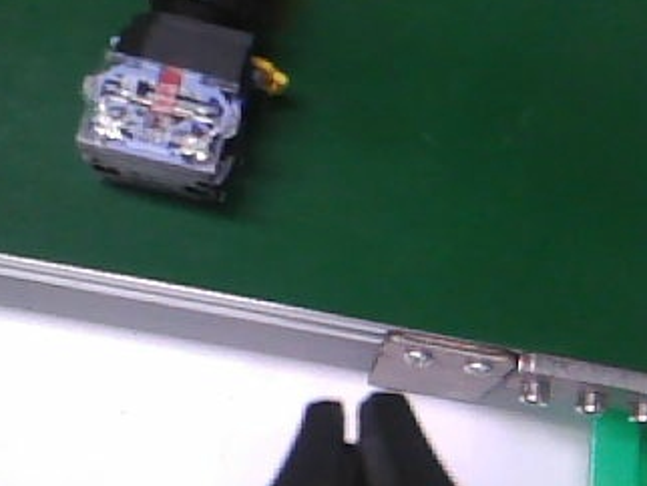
<question>Taking point column 402, row 5 as the closer one, how much farther is point column 262, row 352? I need it in mm. Use a full sentence.</question>
<answer>Behind point column 402, row 5, at a greater camera distance, sits point column 262, row 352, by 43 mm.</answer>
<question>What depth does the camera see point column 507, row 45 at? I need it in mm. Use a full sentence.</question>
<answer>Seen from the camera, point column 507, row 45 lies at a depth of 270 mm.</answer>
<question>camera to point column 481, row 115 distance pls
I need it in mm. Use a full sentence.</question>
<answer>Relative to the camera, point column 481, row 115 sits at a depth of 264 mm.</answer>
<question>How far does the camera sit from point column 312, row 237? I need it in mm. Use a full sentence.</question>
<answer>The z-distance from the camera to point column 312, row 237 is 253 mm.</answer>
